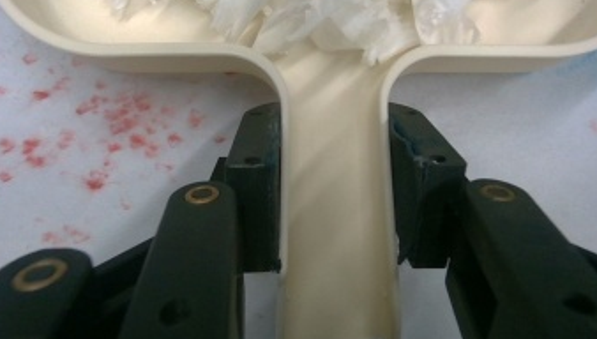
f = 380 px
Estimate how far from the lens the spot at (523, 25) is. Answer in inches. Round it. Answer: around 4in
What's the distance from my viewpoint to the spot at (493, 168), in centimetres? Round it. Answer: around 11cm
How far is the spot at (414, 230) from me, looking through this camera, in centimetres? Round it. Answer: around 8cm
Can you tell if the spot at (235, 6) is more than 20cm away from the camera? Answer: no
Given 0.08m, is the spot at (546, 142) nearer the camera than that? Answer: no
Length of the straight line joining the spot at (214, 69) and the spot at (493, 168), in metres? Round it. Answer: around 0.09m
